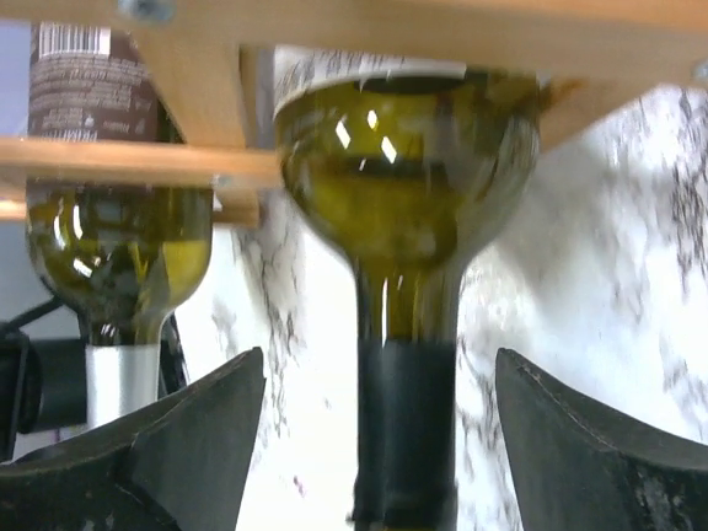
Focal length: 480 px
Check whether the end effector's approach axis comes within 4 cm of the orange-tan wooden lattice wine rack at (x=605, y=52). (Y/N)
N
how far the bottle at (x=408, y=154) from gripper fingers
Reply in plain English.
Straight-line range from the fingertips to the bottle at (x=408, y=154): 6.5 cm.
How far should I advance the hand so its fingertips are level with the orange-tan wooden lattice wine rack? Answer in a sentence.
For the fingertips to be even with the orange-tan wooden lattice wine rack, the arm must advance 1.3 cm.
